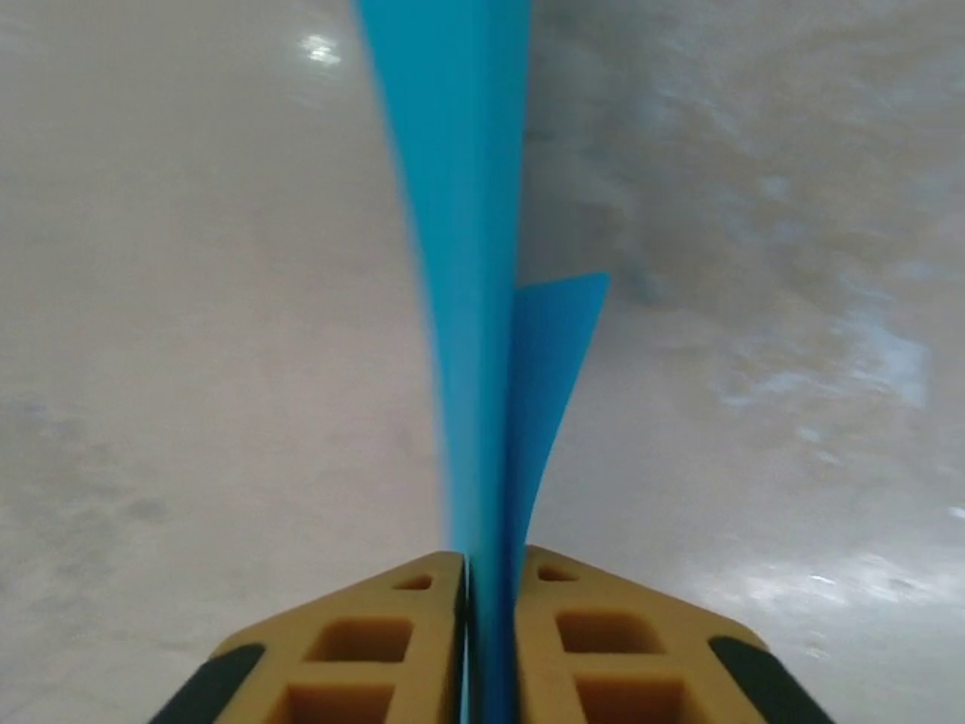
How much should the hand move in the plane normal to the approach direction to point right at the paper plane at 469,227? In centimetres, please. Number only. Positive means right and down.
[-0.3, -3.4]
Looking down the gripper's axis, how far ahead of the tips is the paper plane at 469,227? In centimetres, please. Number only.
8.9
